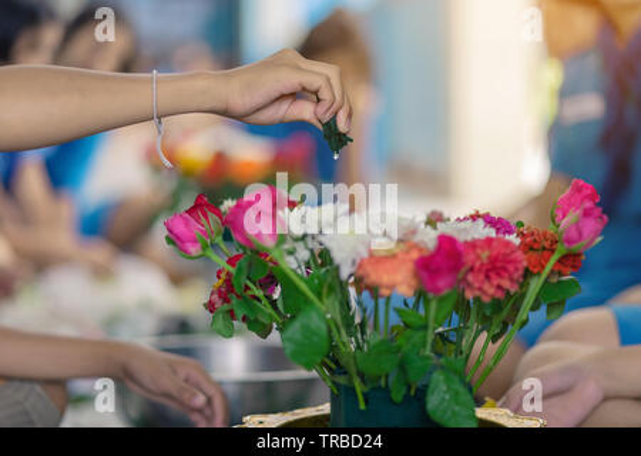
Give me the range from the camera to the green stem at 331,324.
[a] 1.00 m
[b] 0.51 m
a
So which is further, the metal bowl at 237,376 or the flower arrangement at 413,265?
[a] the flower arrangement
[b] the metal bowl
b
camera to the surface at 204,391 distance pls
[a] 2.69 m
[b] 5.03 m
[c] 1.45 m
c
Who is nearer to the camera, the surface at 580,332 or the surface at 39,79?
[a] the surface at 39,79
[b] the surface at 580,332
a
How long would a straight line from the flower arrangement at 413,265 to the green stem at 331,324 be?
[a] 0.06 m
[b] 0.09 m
b
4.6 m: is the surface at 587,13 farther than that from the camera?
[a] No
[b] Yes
a
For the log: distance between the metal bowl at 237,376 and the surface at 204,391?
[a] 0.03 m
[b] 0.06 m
b
